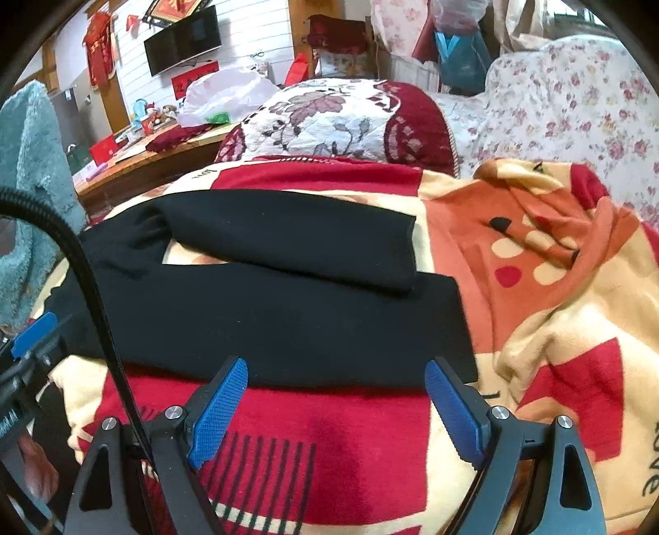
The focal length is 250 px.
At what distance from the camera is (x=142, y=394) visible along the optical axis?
0.522 ft

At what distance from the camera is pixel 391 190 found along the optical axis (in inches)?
13.54

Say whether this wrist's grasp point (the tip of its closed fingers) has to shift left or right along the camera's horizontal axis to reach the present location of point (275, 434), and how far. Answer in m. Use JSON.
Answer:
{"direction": "left", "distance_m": 0.039}

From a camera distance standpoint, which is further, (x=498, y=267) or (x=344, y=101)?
(x=344, y=101)

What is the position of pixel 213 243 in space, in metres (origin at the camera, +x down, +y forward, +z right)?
(-0.049, 0.239, -0.122)

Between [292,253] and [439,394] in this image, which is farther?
[292,253]

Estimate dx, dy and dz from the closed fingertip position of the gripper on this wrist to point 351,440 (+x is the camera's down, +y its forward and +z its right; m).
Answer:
(0.062, 0.017, 0.012)

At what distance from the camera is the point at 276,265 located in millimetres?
224

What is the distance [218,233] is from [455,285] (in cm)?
23.8

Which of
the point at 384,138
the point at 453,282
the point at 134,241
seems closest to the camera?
the point at 453,282

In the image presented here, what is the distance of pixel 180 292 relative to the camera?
0.677 feet

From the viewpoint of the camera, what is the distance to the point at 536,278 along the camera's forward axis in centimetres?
19.3

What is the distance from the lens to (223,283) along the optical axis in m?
0.214

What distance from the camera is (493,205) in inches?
10.39

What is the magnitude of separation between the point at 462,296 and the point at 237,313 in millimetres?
206

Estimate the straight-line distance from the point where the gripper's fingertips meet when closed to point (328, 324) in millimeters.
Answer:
57

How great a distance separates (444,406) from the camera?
83 mm

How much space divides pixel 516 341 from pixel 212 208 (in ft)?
1.098

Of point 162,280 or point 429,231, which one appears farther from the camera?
point 429,231

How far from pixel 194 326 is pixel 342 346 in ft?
0.399

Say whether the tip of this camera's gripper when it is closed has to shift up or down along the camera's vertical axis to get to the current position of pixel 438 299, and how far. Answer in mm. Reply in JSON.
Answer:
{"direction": "up", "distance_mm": 29}

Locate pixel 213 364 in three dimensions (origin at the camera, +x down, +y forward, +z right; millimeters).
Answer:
(54, 168, -87)

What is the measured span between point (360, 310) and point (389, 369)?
0.053 meters

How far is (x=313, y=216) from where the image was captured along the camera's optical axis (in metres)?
0.261

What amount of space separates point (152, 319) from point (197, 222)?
0.118 m

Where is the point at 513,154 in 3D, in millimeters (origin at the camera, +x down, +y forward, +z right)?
(-245, 319, 327)

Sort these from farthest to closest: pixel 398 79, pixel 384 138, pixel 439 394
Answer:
pixel 398 79
pixel 384 138
pixel 439 394
